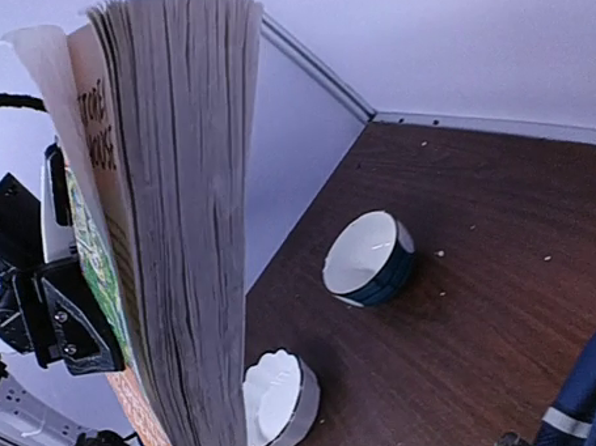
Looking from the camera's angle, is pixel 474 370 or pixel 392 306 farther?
pixel 392 306

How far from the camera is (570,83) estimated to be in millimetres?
378

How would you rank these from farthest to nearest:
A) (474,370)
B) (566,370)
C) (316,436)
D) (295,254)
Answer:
(295,254), (316,436), (474,370), (566,370)

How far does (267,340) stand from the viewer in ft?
2.194

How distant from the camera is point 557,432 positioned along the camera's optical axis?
0.763 feet

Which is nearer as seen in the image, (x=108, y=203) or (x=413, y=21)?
(x=108, y=203)

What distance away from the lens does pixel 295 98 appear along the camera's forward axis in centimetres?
83.1

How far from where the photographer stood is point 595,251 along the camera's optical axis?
1.105 ft

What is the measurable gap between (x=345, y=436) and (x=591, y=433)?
0.286 m

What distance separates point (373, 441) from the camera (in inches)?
16.15

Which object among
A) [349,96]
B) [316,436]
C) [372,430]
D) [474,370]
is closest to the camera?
[474,370]

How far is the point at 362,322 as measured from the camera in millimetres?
533

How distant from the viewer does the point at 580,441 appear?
0.221 metres

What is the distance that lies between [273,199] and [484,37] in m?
0.515

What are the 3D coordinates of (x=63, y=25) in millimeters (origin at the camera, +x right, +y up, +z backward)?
(-398, 339, -635)

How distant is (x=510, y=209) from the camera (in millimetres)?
446

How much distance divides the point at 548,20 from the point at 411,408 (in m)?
0.389

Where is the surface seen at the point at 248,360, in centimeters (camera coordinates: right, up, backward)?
(-7.8, -21.7, -67.7)

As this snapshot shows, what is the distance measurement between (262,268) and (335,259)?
0.335m

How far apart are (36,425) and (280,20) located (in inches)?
30.24

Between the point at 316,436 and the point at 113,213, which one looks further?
the point at 316,436

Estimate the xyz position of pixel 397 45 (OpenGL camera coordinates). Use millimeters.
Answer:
(136, 244, -566)

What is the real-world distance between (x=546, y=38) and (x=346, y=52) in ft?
1.295
